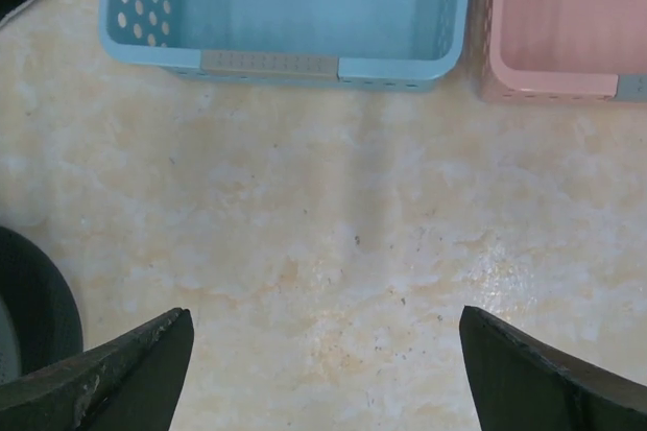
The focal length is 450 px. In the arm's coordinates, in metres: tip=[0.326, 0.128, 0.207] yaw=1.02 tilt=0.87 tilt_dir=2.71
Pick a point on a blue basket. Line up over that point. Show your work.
Blue basket: at (365, 44)
Where the gripper would land: (364, 279)
Offset right in the image ≈ 0.000 m
Offset up in the image ≈ 0.169 m
Image right, in the arm's axes = (cos(yaw), sin(yaw)) = (cos(1.02), sin(1.02)) = (0.523, 0.852)
Image up, in the arm's axes = (-sin(yaw), cos(yaw)) = (-0.852, 0.523)
Move = offset right * image right + offset up * image up = 0.000 * (0.523, 0.852) + 0.169 * (-0.852, 0.523) = (-0.144, 0.088) m
New position = tip + move = (0.326, 0.128) + (-0.144, 0.088) = (0.182, 0.216) m
Length of the move = sqrt((-0.144)^2 + 0.088^2) = 0.169 m
Lined up already (within 0.02 m)? 0.169 >= 0.02, so no
